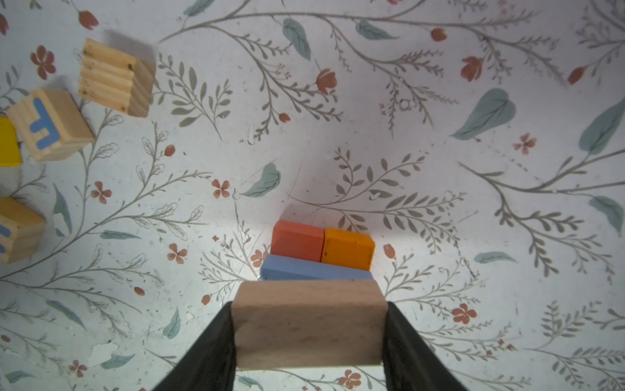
(1) What size is the orange brick near x=296, y=239 along its longest edge?
Solution: Somewhere around 2.9 cm.
